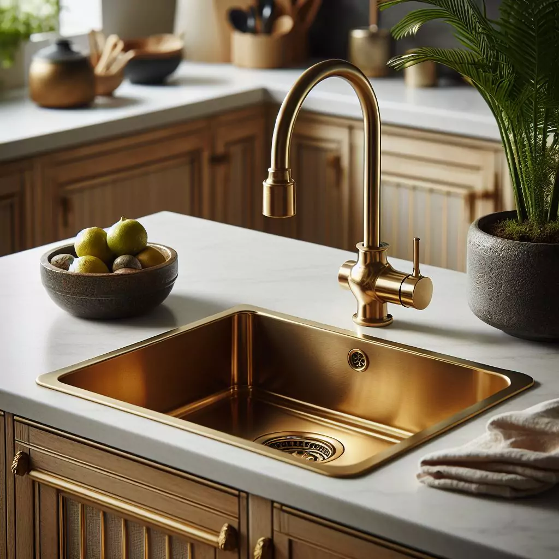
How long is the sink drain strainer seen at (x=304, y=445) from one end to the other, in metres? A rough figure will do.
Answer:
approx. 0.11m
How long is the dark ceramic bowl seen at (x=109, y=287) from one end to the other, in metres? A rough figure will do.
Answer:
approx. 0.17m
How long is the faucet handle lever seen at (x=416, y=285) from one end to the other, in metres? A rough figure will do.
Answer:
approx. 0.09m
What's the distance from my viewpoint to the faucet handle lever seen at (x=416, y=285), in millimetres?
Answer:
approx. 2123mm
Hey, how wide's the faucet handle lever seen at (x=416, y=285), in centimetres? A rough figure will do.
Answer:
approx. 4cm
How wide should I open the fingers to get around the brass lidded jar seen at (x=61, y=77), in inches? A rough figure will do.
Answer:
approx. 6in
